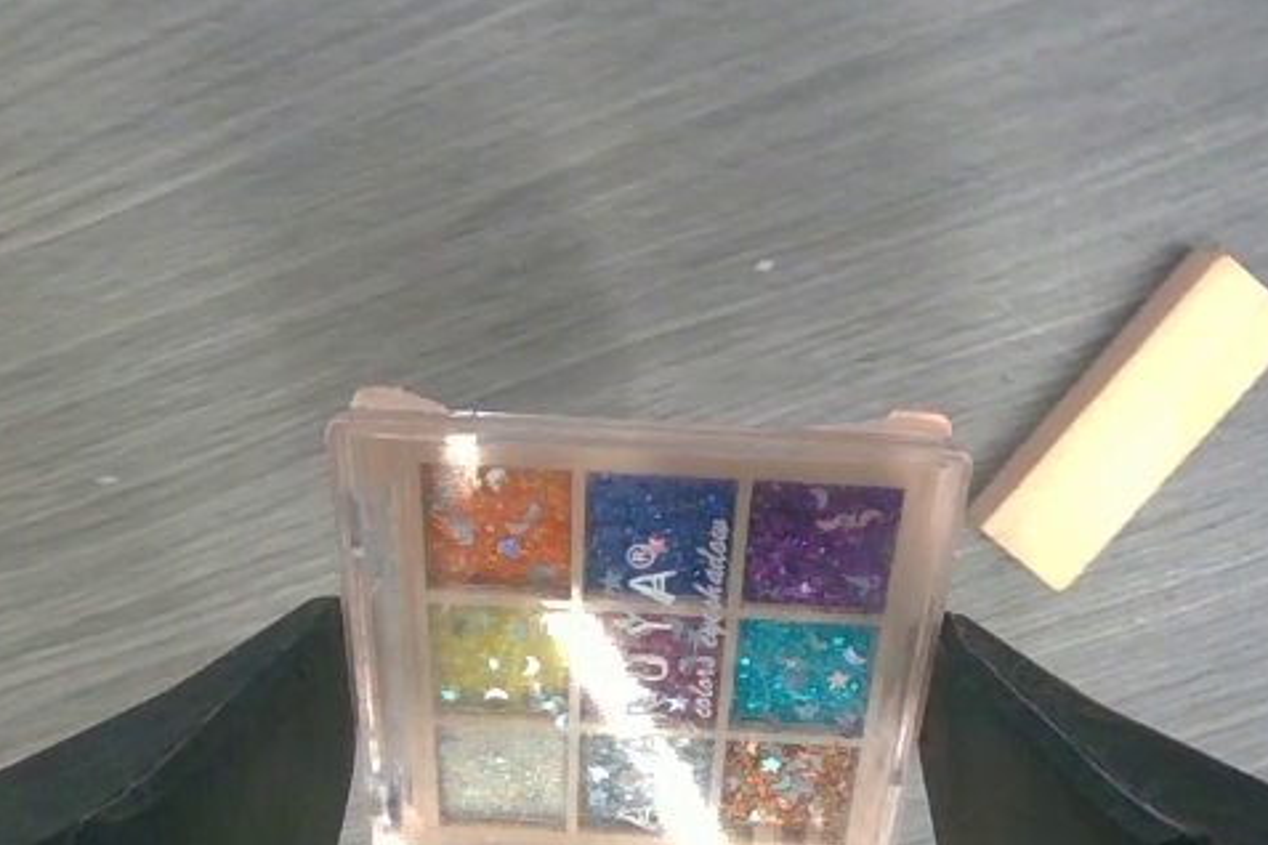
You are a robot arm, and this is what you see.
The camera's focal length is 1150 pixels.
The length of the plain wooden block is about 7 cm.
The plain wooden block is roughly 3 cm across.
